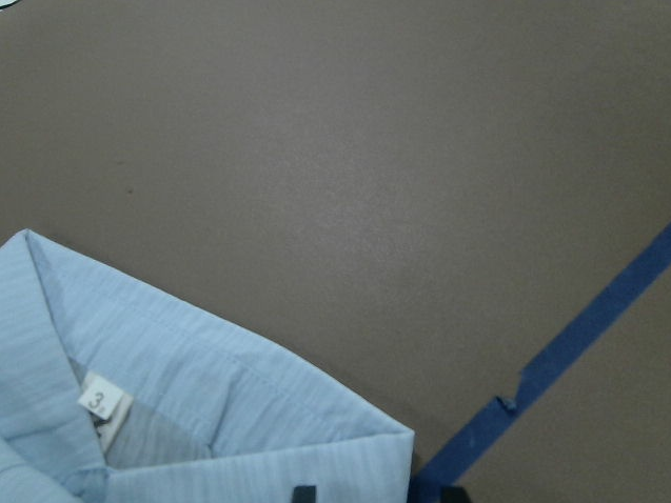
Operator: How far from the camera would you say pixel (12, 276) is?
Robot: 8.8in
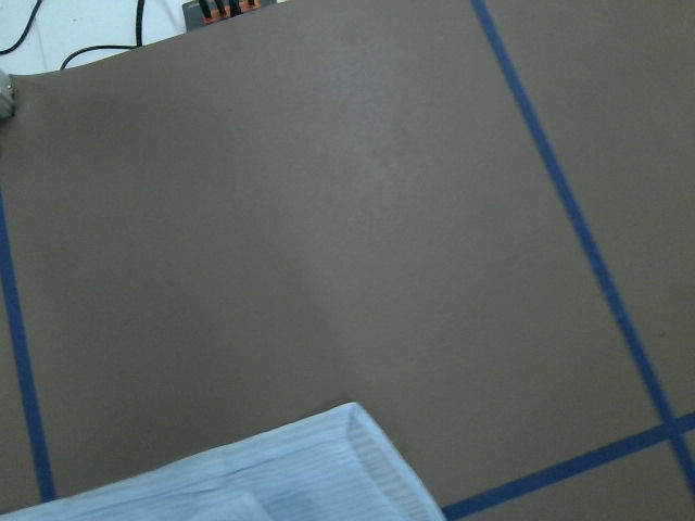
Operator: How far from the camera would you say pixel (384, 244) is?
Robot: 14.1in
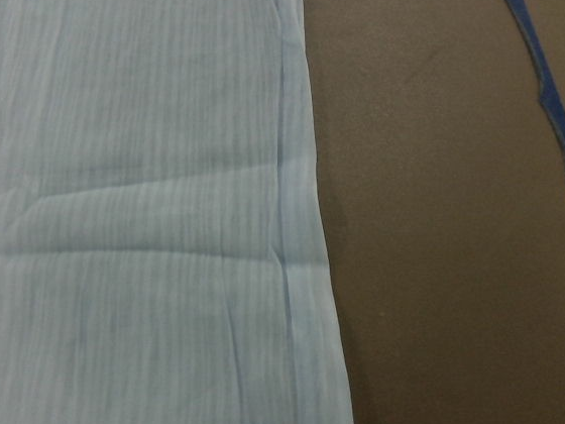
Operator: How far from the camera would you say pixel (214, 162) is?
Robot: 8.1in
